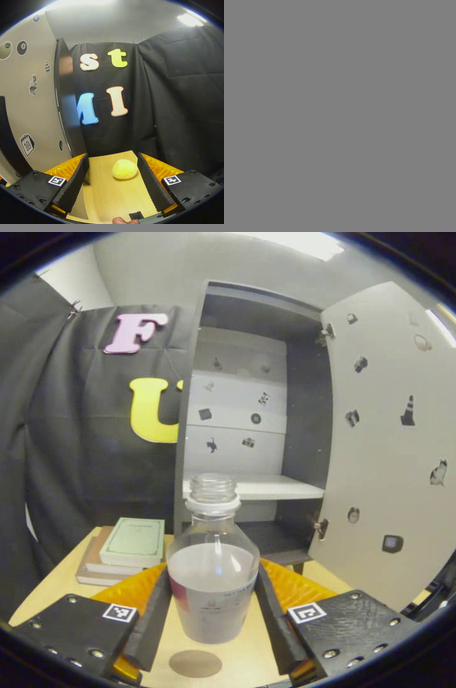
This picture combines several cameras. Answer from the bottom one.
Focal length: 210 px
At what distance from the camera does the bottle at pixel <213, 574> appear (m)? 0.098 m
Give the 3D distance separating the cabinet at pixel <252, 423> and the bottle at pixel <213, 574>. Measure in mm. 657 mm
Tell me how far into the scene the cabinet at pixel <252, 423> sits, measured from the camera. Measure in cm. 70.7 cm
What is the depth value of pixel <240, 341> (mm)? 680 mm
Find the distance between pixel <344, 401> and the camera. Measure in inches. 16.3 in
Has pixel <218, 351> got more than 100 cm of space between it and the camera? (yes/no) no
